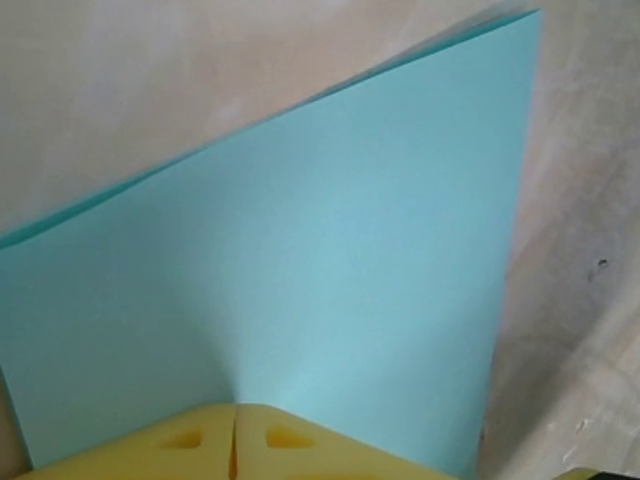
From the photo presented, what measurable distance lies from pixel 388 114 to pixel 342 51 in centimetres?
1.4

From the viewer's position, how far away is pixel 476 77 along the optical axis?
0.109 m

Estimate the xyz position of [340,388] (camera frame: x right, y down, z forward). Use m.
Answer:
(0.003, 0.024, 0.113)

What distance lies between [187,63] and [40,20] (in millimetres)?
16

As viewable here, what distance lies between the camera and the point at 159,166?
0.227 ft

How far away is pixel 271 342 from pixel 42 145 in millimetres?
46

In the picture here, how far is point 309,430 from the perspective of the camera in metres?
0.083

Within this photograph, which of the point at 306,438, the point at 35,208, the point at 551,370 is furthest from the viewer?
the point at 551,370

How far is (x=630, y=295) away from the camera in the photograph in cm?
22.4

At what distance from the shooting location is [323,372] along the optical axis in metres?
0.107

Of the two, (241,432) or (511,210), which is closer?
(241,432)

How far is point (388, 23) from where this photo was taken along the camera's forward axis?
0.291 ft

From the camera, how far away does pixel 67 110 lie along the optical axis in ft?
0.193

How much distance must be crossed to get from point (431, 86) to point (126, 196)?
0.052 metres

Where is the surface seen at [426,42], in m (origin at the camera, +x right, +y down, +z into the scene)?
(0.015, -0.027, 0.096)

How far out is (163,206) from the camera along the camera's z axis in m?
0.072

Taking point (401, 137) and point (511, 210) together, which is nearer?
point (401, 137)

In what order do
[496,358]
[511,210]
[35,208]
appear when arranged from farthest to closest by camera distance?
[496,358] → [511,210] → [35,208]

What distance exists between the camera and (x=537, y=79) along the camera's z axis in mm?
126

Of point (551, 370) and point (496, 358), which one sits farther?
point (551, 370)

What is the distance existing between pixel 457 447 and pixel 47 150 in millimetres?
128

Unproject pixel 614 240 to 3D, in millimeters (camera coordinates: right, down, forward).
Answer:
(77, 0, 193)
